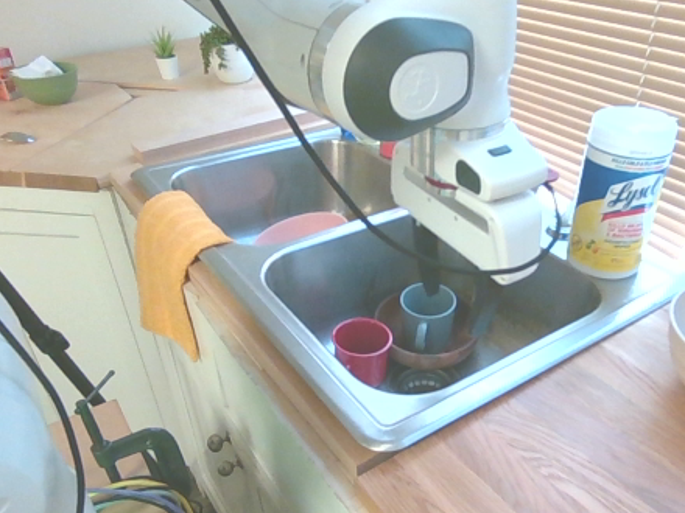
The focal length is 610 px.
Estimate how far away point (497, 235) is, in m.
0.511
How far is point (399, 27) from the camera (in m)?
0.407
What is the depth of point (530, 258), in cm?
52.6
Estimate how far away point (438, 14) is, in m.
0.427
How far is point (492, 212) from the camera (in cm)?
50.1
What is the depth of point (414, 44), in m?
0.408
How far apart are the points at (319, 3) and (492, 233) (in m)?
0.225
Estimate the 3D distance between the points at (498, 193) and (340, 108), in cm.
14.1
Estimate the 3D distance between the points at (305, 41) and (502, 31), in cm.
14.7
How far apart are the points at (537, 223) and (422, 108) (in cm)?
14.6
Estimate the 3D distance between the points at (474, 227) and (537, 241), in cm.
5.9
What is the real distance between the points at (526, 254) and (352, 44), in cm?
22.1
